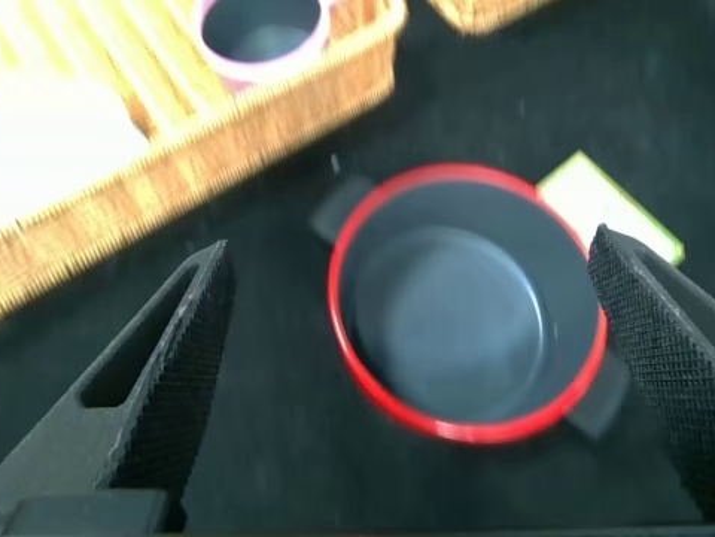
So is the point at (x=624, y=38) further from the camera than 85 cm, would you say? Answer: No.
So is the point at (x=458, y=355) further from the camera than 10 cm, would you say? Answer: Yes.
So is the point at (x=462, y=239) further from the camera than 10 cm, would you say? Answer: Yes.
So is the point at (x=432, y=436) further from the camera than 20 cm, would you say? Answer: Yes.
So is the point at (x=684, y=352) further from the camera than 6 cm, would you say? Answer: Yes.
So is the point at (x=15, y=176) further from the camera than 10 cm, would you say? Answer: Yes.
